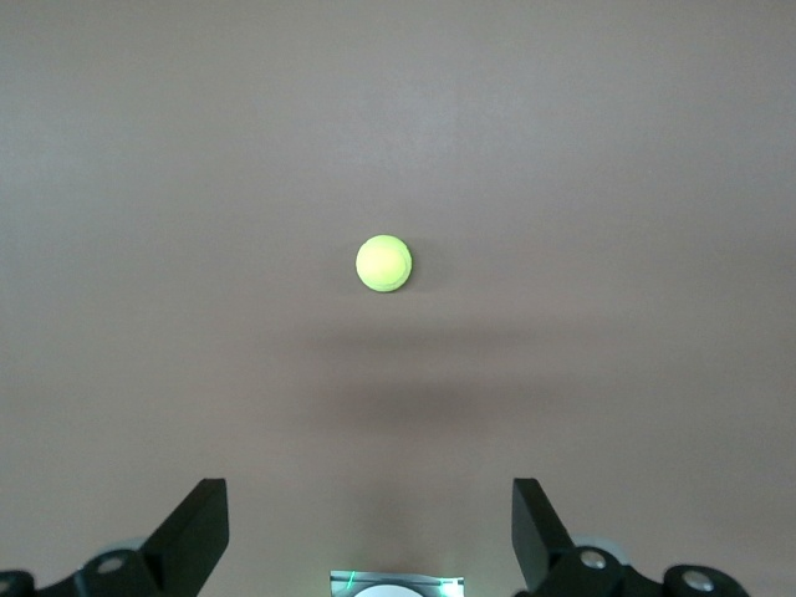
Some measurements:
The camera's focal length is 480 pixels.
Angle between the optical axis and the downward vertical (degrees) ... 12
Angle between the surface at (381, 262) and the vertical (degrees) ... 85
